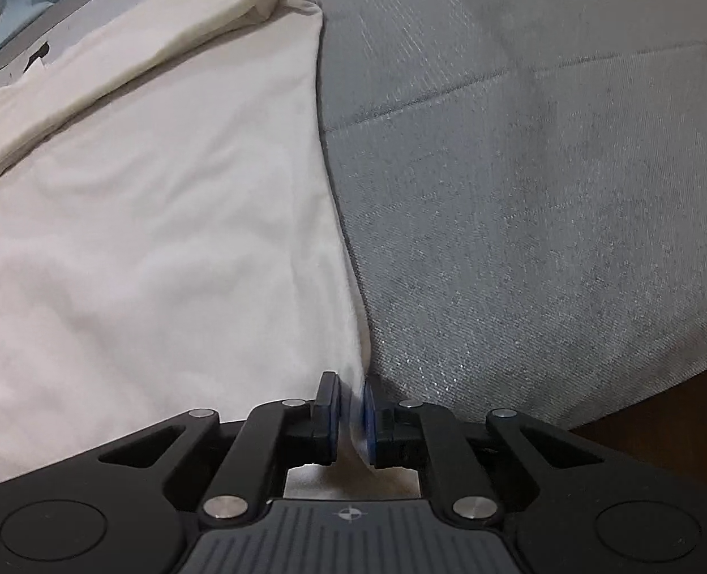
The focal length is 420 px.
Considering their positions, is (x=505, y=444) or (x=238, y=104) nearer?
(x=505, y=444)

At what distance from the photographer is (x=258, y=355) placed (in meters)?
0.184

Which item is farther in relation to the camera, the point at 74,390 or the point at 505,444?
the point at 74,390

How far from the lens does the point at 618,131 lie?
0.183 meters

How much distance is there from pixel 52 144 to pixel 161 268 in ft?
0.729

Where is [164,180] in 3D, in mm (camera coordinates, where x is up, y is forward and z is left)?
(66, 238, 116)

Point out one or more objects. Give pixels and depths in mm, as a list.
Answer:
- white garment (140,244): 224 mm

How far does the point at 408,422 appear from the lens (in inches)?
3.88

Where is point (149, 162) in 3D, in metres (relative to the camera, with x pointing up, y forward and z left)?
(0.082, 0.248, 0.134)

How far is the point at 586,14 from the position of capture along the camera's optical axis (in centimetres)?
21.8

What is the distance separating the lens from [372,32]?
24.8 cm

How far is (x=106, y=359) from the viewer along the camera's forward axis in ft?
0.663

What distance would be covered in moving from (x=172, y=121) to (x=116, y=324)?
143 mm

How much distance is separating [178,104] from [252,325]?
0.182m

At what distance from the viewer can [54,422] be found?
0.642 feet

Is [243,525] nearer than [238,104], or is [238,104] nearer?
[243,525]

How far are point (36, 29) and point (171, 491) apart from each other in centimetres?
87.4

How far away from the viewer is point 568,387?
0.502ft
